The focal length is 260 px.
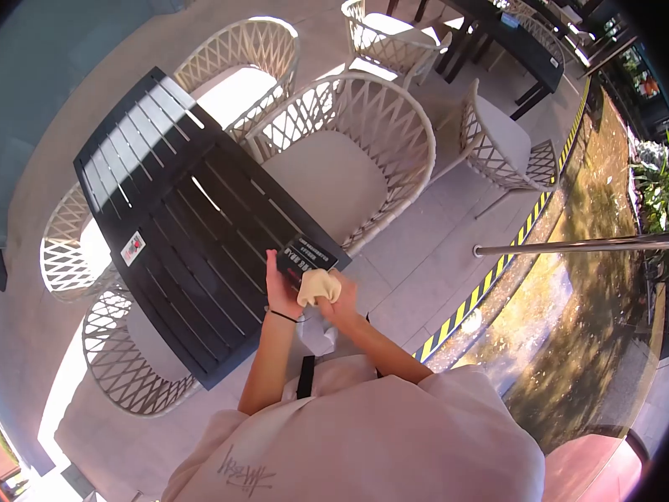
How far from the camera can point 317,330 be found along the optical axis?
1.314 metres

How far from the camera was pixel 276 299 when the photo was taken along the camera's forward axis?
18.38 inches

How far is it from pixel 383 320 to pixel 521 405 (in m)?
1.919

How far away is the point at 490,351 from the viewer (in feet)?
5.231

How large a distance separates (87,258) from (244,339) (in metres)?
1.123

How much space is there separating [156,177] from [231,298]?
0.536 meters

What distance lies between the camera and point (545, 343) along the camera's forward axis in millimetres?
2934

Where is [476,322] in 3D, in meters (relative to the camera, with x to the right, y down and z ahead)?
(1.042, 0.506, 1.613)

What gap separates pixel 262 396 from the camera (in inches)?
15.22

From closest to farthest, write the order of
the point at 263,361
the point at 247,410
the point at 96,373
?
1. the point at 247,410
2. the point at 263,361
3. the point at 96,373

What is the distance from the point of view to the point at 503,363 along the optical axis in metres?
1.561

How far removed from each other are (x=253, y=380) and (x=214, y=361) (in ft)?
1.306

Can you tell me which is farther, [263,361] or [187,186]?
[187,186]

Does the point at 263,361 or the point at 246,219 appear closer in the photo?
the point at 263,361

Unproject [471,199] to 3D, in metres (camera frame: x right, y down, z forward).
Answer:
(0.939, -0.356, 1.554)

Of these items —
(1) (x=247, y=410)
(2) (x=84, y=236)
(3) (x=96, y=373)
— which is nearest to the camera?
(1) (x=247, y=410)

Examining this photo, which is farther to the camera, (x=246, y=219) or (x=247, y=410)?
(x=246, y=219)

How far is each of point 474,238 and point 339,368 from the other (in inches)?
55.54

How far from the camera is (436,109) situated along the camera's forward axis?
61.19 inches

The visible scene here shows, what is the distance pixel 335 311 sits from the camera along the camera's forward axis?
0.452m

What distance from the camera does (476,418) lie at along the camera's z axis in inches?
8.27

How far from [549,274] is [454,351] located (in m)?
1.166

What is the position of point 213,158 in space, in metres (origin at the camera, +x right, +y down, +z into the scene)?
(-0.400, -0.315, 0.756)
